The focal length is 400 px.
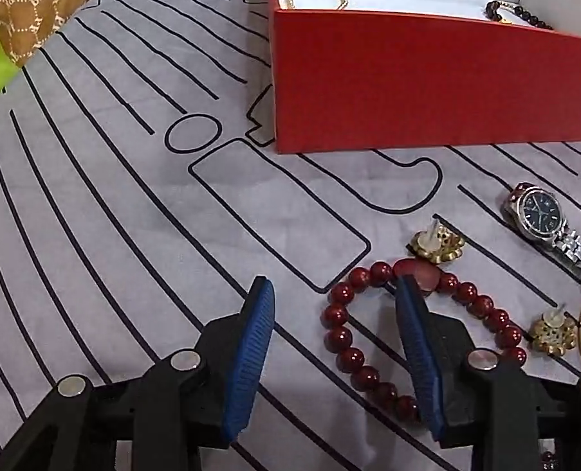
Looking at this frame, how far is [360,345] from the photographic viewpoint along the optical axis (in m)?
0.12

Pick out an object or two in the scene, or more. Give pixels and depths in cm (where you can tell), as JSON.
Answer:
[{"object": "red bead bracelet", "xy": [338, 321]}, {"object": "silver watch", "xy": [546, 215], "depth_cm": 14.0}, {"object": "red box", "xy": [462, 87], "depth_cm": 13.6}]

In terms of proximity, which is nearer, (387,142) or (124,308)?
(124,308)

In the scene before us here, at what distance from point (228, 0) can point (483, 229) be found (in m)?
0.23

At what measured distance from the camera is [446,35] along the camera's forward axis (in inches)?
4.54

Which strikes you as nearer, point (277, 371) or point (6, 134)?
point (277, 371)

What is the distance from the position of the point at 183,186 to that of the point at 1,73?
215 millimetres

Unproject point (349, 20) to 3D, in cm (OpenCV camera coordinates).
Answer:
(1.8, -6.8, 11.1)

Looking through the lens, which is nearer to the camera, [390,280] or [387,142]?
[390,280]

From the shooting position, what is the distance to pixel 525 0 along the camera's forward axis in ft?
0.83

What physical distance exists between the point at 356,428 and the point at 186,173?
0.12 meters

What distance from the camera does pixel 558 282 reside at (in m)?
0.13

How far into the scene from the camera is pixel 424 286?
0.13 metres

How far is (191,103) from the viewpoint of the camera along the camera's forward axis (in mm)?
182

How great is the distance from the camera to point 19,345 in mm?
118

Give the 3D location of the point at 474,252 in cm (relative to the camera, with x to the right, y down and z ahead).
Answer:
(7.0, 0.8, 14.0)

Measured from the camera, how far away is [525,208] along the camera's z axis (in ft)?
0.47

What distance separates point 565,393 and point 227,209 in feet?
0.41
